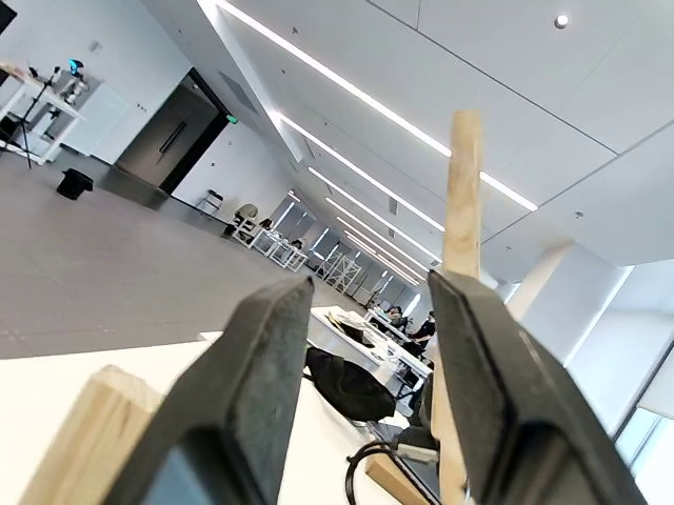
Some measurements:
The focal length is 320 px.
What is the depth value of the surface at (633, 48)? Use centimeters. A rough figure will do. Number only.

144

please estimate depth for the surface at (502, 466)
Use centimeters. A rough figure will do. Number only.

6

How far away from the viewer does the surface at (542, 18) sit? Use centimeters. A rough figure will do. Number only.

158

